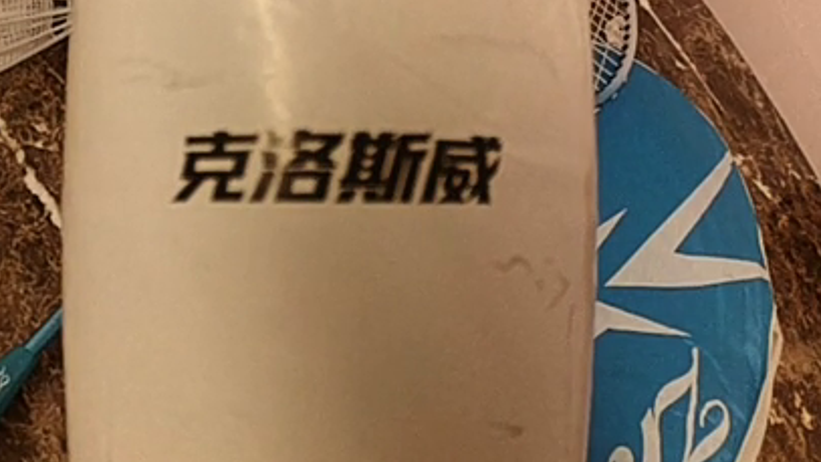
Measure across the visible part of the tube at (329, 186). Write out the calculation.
Physical size: about 5.1 cm
Edges: (63, 186), (594, 186)
Size in pixels = 594 - 63 = 531 px
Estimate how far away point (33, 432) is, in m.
0.210
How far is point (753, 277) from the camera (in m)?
0.320
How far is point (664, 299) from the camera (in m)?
0.309
